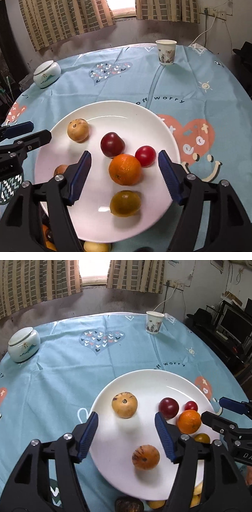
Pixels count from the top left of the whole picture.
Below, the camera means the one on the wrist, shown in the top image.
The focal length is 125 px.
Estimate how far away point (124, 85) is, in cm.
34.3
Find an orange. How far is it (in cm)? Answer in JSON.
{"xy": [124, 169], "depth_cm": 15.0}
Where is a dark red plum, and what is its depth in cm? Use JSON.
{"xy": [112, 144], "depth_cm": 18.6}
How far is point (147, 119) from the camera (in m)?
0.221
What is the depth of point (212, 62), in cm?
33.2
